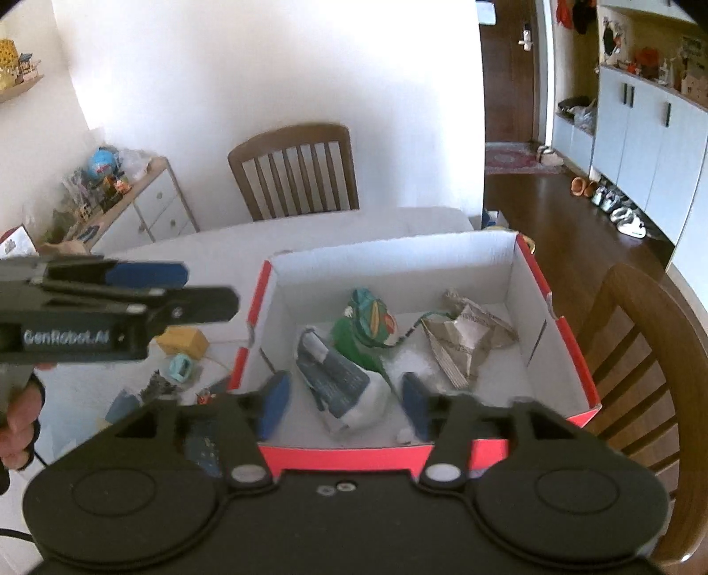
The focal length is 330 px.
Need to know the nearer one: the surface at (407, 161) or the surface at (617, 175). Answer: The surface at (407, 161)
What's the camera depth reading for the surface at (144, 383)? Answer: 15.8 inches
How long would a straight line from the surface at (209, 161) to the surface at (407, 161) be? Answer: 31.9 inches
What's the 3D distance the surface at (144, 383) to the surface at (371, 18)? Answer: 47.5 inches
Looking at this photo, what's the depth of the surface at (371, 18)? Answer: 31.6 inches
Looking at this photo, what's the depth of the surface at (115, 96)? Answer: 36.4 inches
